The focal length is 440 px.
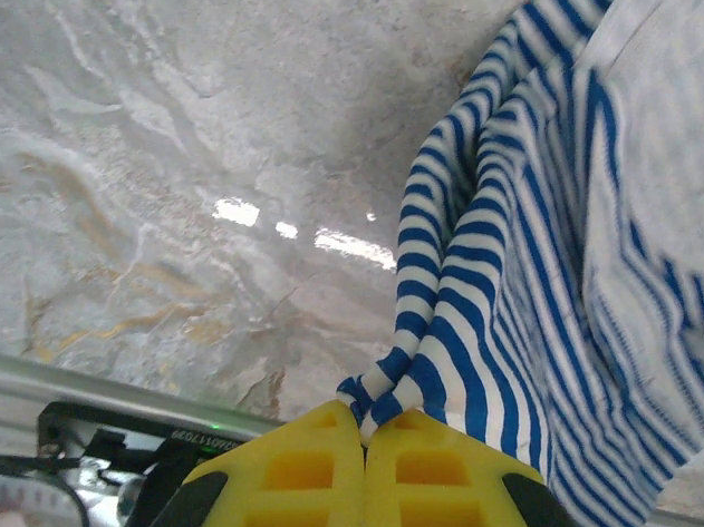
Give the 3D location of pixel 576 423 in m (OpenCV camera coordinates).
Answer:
(0.122, 0.087, 0.234)

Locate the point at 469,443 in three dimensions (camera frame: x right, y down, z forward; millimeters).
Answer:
(19, 29, 71)

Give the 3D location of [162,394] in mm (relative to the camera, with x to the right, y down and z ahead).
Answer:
(-113, 78, 261)

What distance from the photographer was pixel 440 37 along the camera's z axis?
0.17 m

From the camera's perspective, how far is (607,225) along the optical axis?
0.19 metres

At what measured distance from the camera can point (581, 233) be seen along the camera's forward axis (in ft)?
0.64

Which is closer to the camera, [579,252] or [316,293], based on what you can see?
[579,252]

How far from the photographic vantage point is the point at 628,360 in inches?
8.72

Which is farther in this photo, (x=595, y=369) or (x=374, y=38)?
(x=595, y=369)

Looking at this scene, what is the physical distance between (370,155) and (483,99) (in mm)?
51

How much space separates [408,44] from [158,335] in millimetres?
192

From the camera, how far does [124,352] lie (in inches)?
9.63

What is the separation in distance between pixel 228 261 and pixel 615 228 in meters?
0.18

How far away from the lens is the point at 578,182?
7.25 inches

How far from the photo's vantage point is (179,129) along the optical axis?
0.610ft

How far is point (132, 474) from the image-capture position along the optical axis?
285 millimetres

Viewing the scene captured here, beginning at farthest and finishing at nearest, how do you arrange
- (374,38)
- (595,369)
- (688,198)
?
(595,369)
(688,198)
(374,38)

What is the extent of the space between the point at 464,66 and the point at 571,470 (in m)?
0.22

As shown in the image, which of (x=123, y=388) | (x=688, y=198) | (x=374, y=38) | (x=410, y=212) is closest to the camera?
(x=410, y=212)

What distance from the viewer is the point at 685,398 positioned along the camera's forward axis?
9.01 inches

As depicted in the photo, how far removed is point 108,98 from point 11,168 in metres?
0.06

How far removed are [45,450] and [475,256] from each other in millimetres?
298
